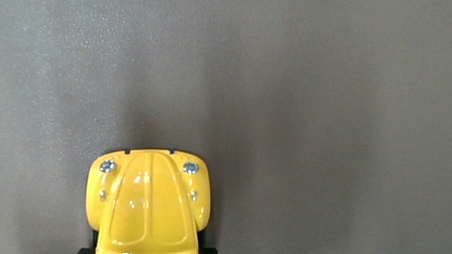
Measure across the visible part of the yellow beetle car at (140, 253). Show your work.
Physical span ≈ 3.6 cm
Endpoints: (96, 253), (197, 253)
Span in the image = 197 − 96 = 101 px
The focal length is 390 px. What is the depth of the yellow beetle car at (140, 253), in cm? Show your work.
Depth = focal length × physical span / span in the image = 390 × 3.6 / 101 = 13.9 cm
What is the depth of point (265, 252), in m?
0.166
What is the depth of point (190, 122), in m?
0.159
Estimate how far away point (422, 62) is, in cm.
15.9
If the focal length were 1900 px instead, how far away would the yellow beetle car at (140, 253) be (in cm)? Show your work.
Depth = focal length × physical span / span in the image = 1900 × 3.6 / 101 = 67.7 cm
